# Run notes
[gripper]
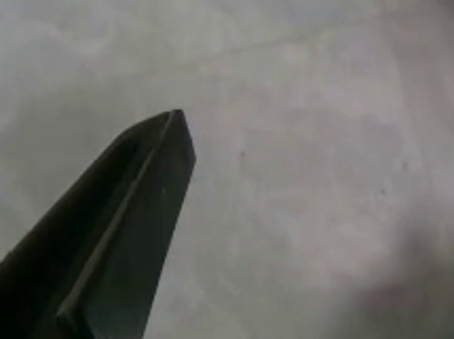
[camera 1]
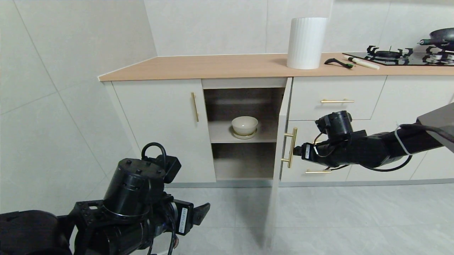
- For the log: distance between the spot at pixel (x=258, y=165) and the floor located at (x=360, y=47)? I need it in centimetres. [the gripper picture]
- 16.9 centimetres
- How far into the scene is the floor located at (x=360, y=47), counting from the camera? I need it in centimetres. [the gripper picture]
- 74.8 centimetres
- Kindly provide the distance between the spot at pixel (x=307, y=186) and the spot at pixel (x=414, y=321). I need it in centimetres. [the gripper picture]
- 17.9 centimetres
